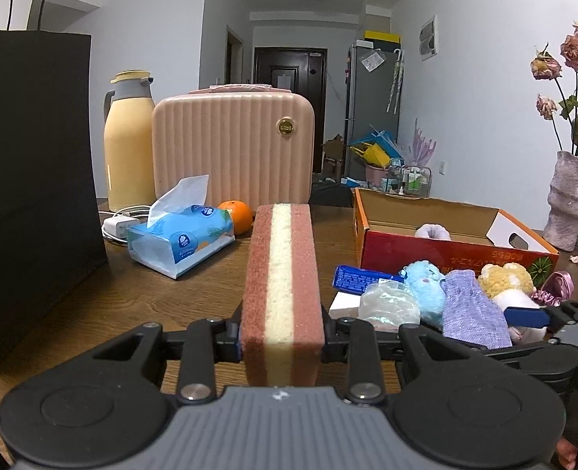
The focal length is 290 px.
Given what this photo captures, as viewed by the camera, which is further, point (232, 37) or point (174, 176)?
point (232, 37)

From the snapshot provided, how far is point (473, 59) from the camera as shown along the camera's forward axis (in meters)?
1.20

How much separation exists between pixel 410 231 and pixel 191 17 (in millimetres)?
2851

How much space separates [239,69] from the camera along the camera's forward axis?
11.949 feet

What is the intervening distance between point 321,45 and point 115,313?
4943 mm

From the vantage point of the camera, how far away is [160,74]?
2.34m

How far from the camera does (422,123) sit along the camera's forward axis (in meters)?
2.13

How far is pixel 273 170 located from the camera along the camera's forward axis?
50.8cm

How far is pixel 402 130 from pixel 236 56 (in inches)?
99.96

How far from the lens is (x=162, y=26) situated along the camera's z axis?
2132 millimetres

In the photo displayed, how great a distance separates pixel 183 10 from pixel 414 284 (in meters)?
3.08

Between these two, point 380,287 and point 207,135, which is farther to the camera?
point 207,135

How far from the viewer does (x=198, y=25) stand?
213.9 centimetres

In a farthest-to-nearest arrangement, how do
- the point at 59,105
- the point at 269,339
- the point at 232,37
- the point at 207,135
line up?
the point at 232,37
the point at 207,135
the point at 59,105
the point at 269,339

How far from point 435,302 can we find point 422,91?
8.030 ft

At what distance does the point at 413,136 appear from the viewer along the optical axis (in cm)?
236.9

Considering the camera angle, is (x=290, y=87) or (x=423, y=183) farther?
(x=290, y=87)

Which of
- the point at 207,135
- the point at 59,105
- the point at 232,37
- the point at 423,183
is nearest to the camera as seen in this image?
the point at 59,105

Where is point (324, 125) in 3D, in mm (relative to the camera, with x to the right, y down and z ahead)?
(599, -1811, 4573)

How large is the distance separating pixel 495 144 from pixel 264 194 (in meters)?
1.28

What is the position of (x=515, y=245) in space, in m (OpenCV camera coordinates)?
(0.427, 0.019, 0.426)

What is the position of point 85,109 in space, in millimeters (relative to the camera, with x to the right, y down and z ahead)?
(-261, -162, 283)

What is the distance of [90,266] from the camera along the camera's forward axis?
13.18 inches
